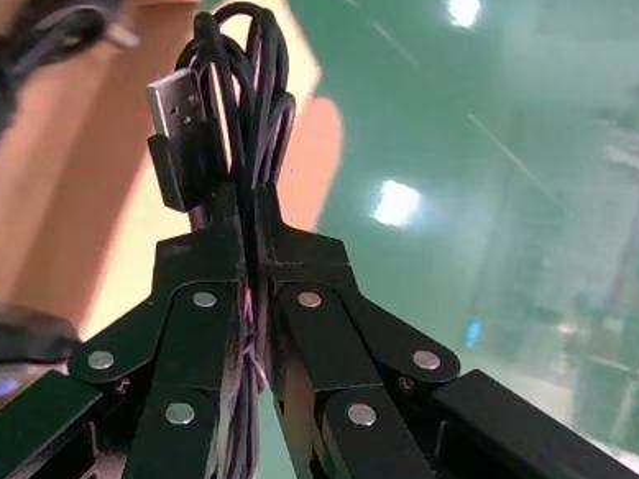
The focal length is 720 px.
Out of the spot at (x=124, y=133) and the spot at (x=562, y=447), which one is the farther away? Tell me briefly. The more distant is the spot at (x=124, y=133).
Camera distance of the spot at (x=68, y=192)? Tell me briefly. I'd estimate 0.355 m.
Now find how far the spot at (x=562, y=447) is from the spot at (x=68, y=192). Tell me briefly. Around 0.310 m, point to point.
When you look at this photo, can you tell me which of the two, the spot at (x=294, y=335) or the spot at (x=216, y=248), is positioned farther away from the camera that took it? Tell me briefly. The spot at (x=216, y=248) is further.
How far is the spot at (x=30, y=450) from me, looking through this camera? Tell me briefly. The camera is 0.082 m from the spot at (x=30, y=450).
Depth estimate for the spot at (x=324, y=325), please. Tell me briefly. The depth is 0.112 m.
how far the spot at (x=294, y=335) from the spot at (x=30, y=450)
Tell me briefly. My estimate is 0.041 m.
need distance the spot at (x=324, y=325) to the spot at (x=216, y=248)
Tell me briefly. About 0.030 m, straight-line.
